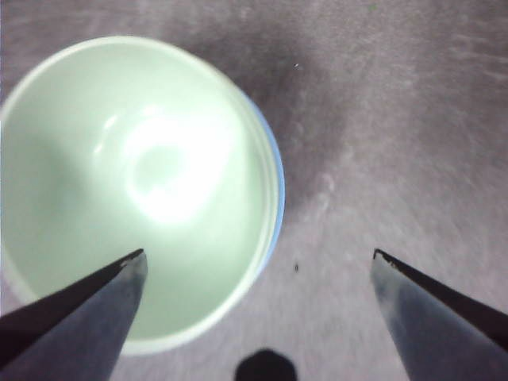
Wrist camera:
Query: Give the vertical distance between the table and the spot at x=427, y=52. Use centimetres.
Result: It's 0.0 cm up.
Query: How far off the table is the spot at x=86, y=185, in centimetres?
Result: Its height is 4.1 cm.
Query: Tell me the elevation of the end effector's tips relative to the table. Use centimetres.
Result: The drop is 9.4 cm.
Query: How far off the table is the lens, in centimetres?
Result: It's 22.4 cm up.
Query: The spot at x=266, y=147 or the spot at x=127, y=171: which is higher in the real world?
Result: The spot at x=266, y=147 is higher.
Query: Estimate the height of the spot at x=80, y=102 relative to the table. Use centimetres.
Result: Its height is 5.8 cm.
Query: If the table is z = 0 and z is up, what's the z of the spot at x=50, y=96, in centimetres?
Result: Its height is 7.1 cm.
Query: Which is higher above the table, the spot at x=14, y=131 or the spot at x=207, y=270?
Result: The spot at x=14, y=131 is higher.
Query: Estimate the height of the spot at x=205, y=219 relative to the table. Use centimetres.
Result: It's 1.8 cm up.
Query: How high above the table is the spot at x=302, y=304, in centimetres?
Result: It's 0.0 cm up.
